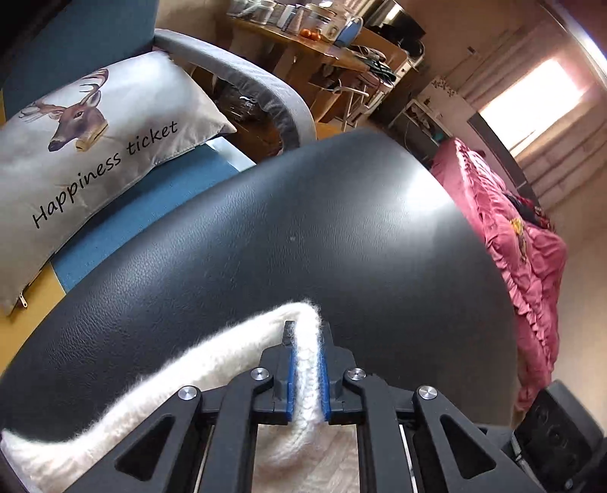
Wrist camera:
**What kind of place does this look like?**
A room in a home

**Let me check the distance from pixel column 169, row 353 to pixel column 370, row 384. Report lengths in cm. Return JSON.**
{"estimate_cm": 9.5}

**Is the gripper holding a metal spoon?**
No, it's holding white fabric.

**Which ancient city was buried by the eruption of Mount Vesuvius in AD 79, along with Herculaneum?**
Pompeii was buried by that eruption.

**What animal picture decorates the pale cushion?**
The cushion is decorated with the head of a deer with antlers.

